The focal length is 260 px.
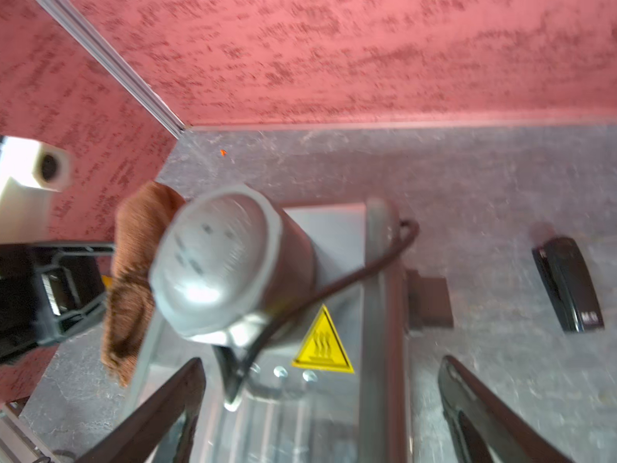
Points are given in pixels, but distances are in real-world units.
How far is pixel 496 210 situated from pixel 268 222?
406 mm

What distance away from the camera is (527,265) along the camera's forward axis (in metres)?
0.35

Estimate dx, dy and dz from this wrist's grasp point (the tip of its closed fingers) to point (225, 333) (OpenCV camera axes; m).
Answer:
(-0.041, -0.006, 0.024)

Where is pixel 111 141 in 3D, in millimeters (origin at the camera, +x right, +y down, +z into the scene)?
(-509, -217, 686)

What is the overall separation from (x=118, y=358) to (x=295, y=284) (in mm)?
149

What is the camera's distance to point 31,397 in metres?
0.56

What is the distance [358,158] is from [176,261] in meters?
0.46

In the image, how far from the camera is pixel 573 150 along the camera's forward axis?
1.259 ft

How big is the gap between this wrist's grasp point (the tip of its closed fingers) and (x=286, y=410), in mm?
49

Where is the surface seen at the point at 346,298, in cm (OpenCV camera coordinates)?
(2.1, 3.4, 14.2)

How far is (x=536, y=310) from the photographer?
325mm

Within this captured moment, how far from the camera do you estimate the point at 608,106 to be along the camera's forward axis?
0.39 m

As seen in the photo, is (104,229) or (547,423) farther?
(104,229)

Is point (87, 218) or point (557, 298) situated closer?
point (557, 298)

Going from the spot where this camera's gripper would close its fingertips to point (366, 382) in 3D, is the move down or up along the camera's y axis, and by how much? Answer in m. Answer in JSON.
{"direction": "down", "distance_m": 0.019}

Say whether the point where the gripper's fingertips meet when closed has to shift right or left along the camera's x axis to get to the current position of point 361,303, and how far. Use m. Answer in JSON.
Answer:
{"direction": "right", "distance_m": 0.025}

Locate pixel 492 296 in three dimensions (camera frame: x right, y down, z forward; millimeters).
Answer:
(252, 83, 347)

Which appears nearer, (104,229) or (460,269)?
(460,269)

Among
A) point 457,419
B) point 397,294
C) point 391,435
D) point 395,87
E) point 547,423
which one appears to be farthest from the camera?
point 395,87

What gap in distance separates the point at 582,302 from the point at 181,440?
40.3 centimetres

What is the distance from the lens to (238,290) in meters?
0.12

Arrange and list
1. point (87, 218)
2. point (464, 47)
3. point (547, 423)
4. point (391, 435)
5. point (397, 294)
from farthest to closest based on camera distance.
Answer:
point (87, 218) → point (464, 47) → point (547, 423) → point (397, 294) → point (391, 435)

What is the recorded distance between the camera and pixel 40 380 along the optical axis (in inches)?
22.55

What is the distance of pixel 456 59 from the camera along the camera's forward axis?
0.40 metres

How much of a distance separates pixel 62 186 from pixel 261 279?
0.681 ft

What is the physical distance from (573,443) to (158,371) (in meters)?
0.41

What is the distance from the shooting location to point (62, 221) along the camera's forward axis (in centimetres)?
62.1
